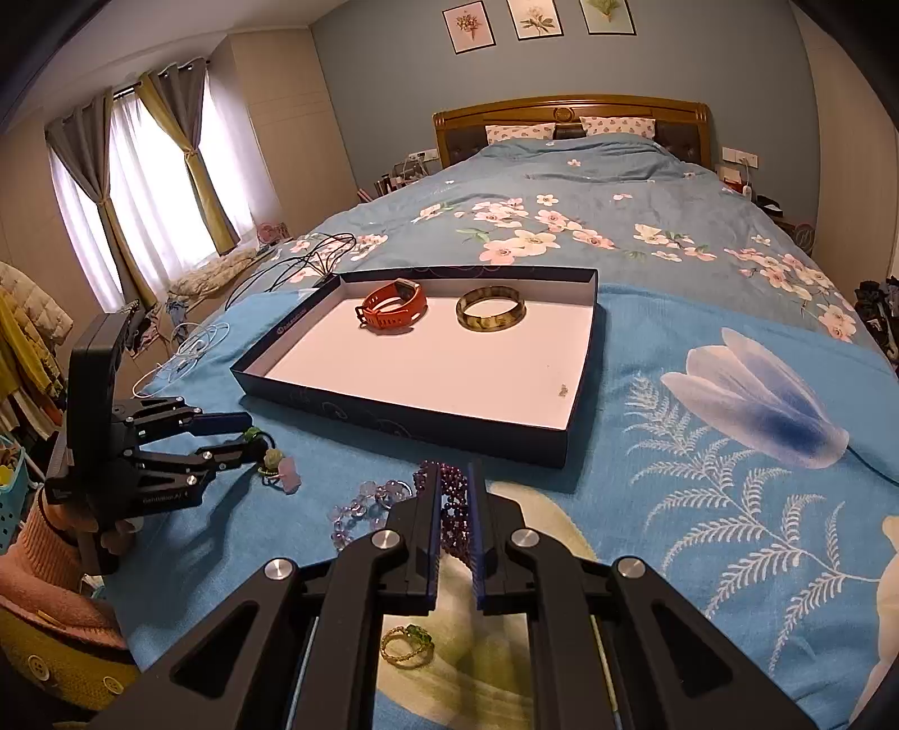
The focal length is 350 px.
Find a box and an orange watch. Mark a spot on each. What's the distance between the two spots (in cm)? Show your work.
Box: pixel (498, 393), depth ~ 22.7 cm
Orange watch: pixel (404, 290), depth ~ 34.4 cm
Difference in the image plane ~ 13.2 cm
Depth difference = 34.4 - 22.7 = 11.7 cm
Total distance = sqrt(difference in the image plane**2 + depth difference**2) = sqrt(13.2**2 + 11.7**2) = 17.6 cm
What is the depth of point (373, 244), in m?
0.93
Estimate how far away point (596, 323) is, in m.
0.26
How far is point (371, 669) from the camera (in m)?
0.04
